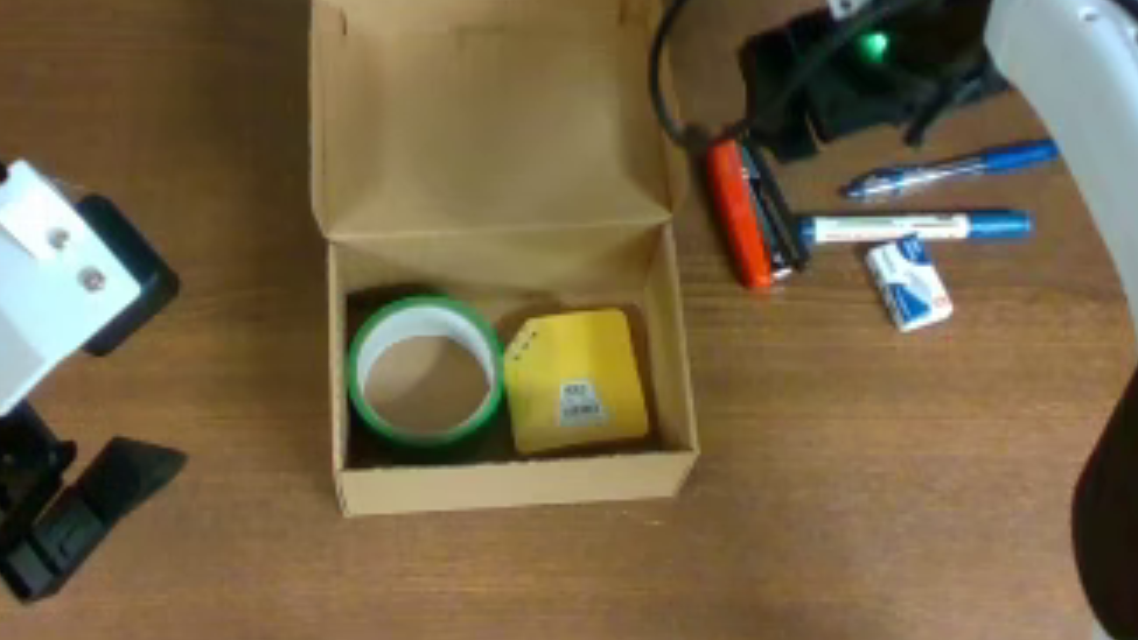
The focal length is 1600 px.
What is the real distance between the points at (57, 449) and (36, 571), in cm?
5.7
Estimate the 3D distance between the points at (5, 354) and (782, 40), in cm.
42.4
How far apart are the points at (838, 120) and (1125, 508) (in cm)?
30.3
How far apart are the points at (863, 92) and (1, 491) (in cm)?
46.1
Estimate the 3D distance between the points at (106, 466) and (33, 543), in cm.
4.0
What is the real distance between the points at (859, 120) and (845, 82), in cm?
2.0
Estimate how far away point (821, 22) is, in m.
0.793
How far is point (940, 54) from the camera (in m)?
0.722
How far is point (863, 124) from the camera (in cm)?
78.6
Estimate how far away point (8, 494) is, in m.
0.544
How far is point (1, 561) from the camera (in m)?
0.572
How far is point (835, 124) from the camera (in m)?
0.783
